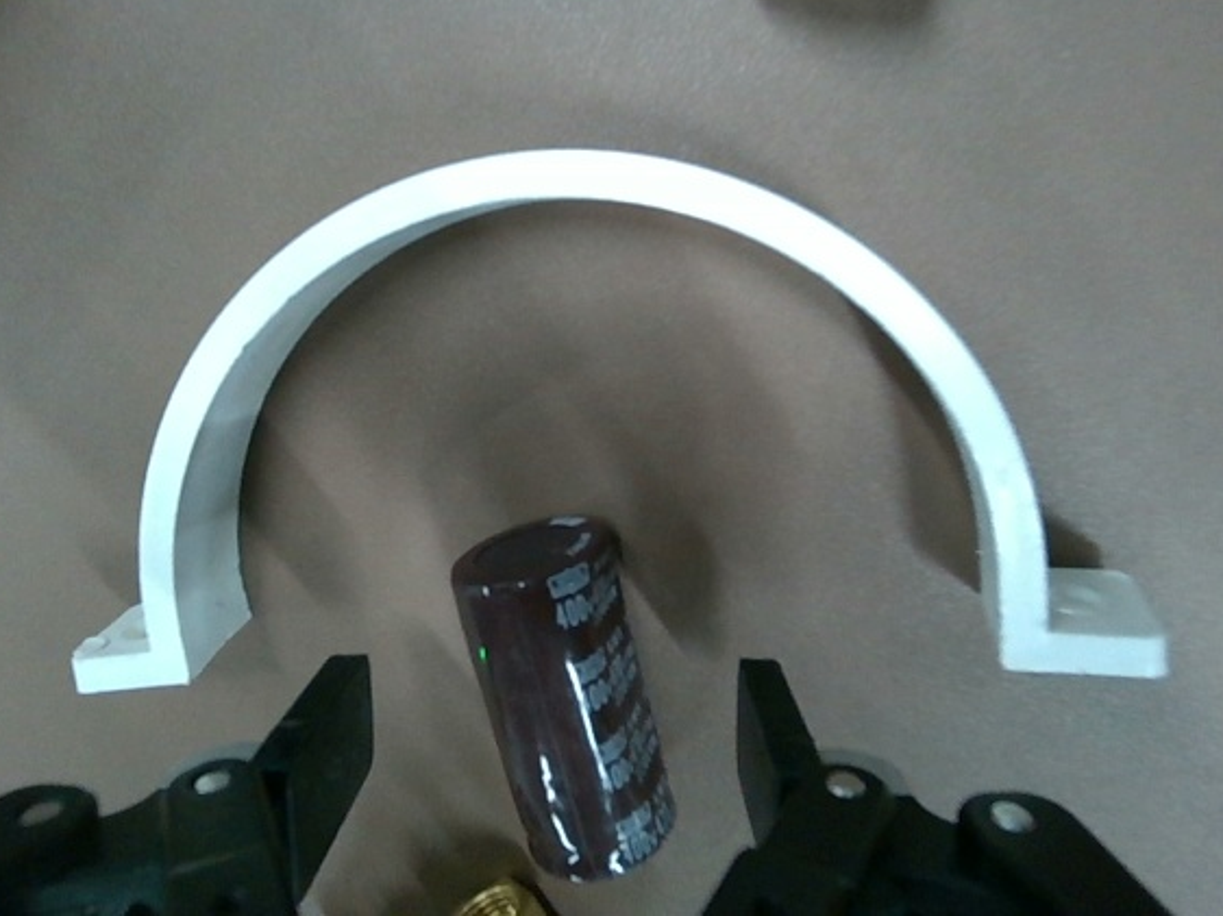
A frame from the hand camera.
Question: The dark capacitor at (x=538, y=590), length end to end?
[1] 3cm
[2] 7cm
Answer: 2

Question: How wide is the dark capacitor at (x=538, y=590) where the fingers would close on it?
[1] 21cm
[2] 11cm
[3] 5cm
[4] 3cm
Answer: 4

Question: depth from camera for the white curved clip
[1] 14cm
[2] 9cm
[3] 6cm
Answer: 1

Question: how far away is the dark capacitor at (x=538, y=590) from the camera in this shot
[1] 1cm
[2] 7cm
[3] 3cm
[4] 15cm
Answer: 4

